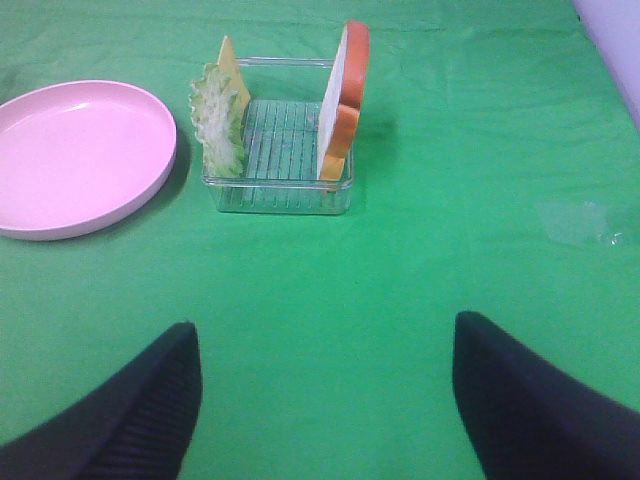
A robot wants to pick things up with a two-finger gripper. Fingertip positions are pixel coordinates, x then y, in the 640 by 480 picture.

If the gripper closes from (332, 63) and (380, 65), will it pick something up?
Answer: Yes

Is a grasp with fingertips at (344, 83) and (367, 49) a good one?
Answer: No

